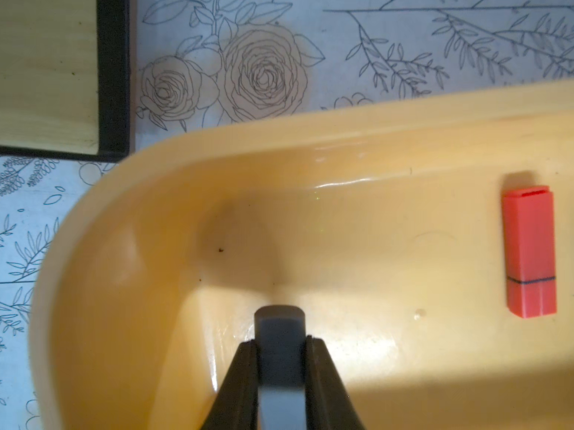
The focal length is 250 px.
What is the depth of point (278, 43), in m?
0.105
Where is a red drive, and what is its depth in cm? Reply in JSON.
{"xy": [528, 213], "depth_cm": 10.5}
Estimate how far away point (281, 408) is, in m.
0.076
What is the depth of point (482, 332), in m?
0.118
